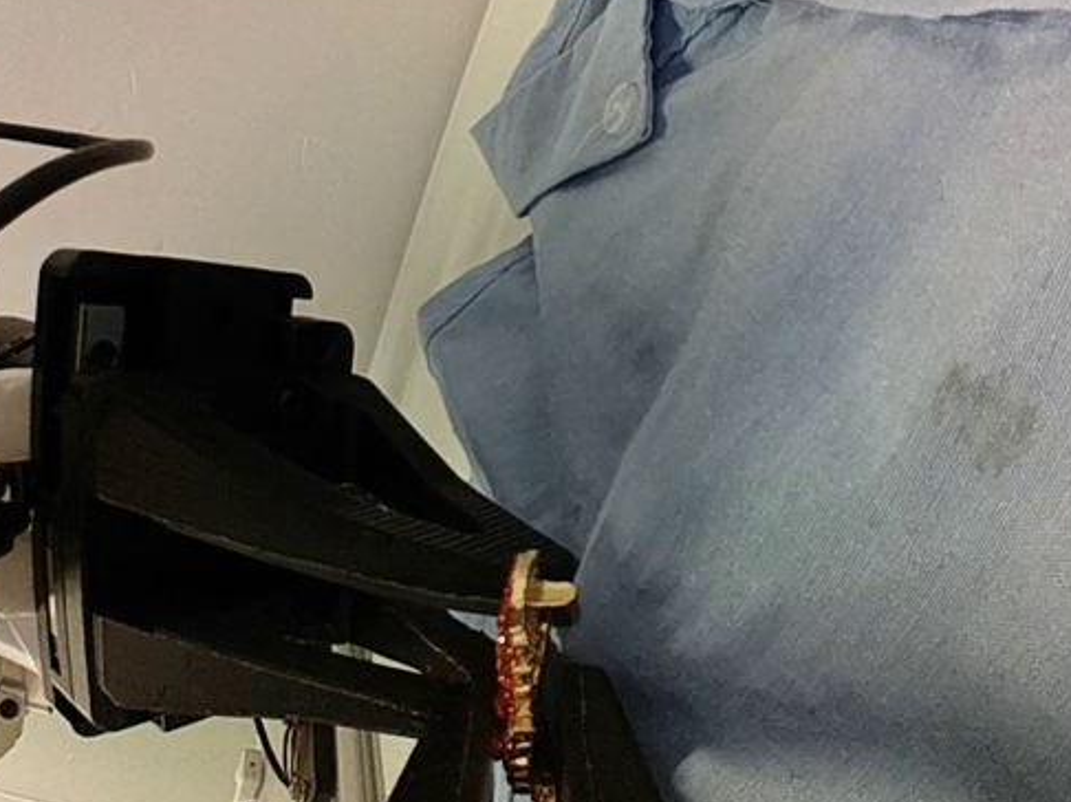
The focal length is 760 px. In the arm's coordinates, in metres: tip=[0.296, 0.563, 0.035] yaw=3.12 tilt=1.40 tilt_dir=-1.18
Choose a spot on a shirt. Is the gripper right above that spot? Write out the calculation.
Shirt: at (853, 347)
Where the gripper would land: (668, 714)
Offset right in the image ≈ 0.048 m
Offset up in the image ≈ 0.035 m
Image right, in the arm's axes = (cos(yaw), sin(yaw)) = (cos(3.12), sin(3.12)) = (-1.000, 0.022)
Image up, in the arm's axes = (-sin(yaw), cos(yaw)) = (-0.022, -1.000)
Move = offset right × image right + offset up × image up = 0.048 × (-1.000, 0.022) + 0.035 × (-0.022, -1.000) = (-0.049, -0.034) m
Goal = tip + move = (0.296, 0.563) + (-0.049, -0.034) = (0.247, 0.529) m
Length of the move = √((-0.049)² + (-0.034)²) = 0.060 m
Lined up (within 0.02 m)? 0.060 ≥ 0.02, so no
